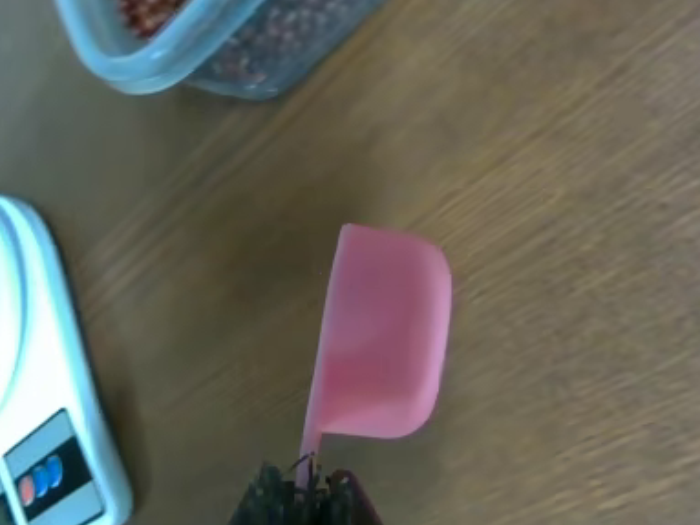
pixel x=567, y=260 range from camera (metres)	0.189
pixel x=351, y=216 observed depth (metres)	0.233
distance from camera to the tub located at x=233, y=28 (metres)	0.188
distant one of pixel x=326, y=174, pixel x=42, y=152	pixel x=42, y=152
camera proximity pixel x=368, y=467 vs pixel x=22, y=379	pixel x=368, y=467
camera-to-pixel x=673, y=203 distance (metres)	0.176
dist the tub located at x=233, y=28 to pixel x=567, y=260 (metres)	0.128
